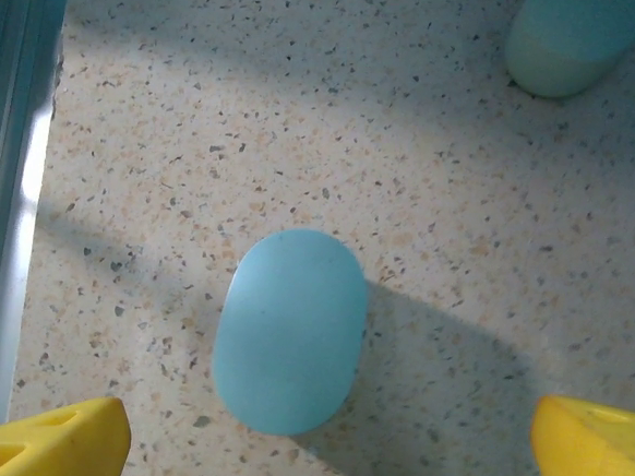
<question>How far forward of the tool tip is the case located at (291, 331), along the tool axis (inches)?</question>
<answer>1.0 in</answer>
